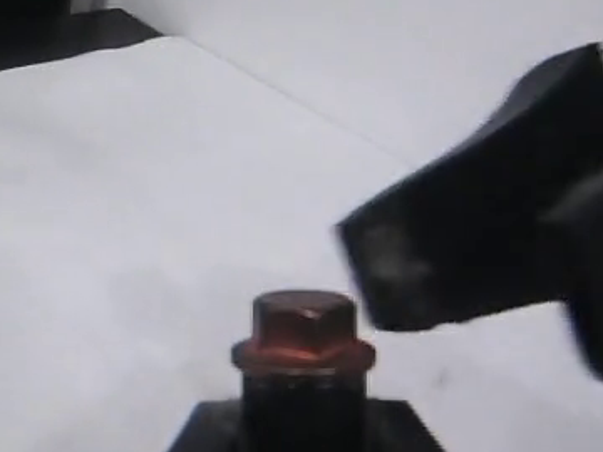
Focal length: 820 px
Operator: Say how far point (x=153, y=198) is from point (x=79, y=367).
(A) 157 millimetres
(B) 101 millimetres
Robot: (A) 157 millimetres
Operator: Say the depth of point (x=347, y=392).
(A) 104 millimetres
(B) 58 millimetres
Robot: (A) 104 millimetres
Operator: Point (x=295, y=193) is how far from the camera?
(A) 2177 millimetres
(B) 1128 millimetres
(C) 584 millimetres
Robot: (C) 584 millimetres
